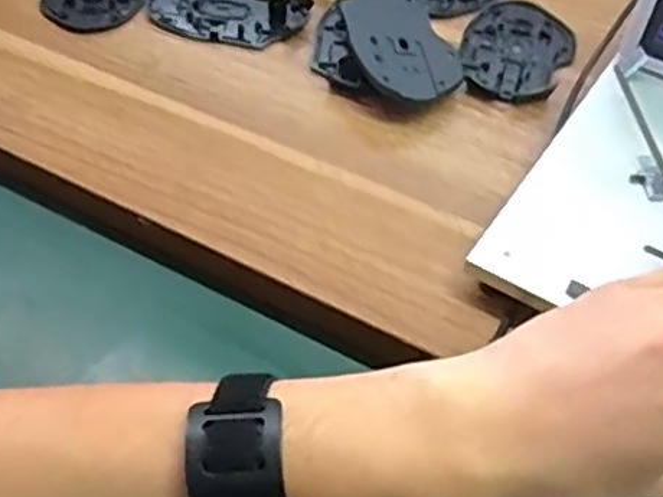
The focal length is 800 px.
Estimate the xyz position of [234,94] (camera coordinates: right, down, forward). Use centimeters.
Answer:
(-6.5, -10.2, 52.9)

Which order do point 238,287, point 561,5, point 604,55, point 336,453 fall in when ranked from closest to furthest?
point 336,453 → point 238,287 → point 604,55 → point 561,5

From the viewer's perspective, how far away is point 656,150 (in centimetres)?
46.8

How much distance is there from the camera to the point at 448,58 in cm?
53.8

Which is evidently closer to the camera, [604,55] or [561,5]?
[604,55]

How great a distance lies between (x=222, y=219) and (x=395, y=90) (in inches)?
5.43

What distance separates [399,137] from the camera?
1.661 feet

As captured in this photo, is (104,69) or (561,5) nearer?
(104,69)

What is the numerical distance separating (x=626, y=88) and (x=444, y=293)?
0.185 m

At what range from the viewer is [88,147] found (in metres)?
0.479

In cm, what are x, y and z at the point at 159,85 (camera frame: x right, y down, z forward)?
(-11.6, -11.0, 53.3)

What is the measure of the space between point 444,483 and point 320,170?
23.6 cm

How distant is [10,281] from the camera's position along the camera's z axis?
17.95 inches

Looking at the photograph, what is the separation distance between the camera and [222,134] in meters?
0.505

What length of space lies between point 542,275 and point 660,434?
0.139 m

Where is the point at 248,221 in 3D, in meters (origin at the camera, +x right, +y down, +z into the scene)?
(-0.048, -0.016, 0.455)

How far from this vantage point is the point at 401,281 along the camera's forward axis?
43.5 cm

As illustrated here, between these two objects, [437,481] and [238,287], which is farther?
[238,287]

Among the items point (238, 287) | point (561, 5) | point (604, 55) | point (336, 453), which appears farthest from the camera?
point (561, 5)

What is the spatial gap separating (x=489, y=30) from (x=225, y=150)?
0.712 feet

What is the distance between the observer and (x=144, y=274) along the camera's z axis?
46.5 centimetres

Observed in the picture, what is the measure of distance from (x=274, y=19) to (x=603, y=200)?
0.267 meters

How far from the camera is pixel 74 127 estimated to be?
489mm
